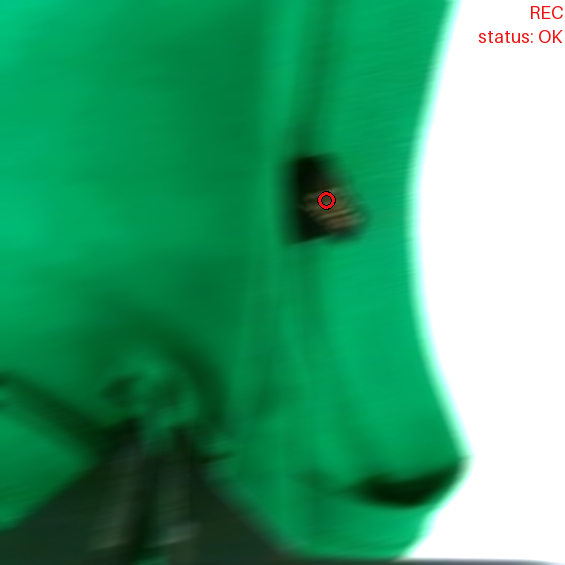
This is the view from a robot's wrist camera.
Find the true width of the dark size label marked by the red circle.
0.013 m
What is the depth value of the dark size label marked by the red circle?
0.145 m
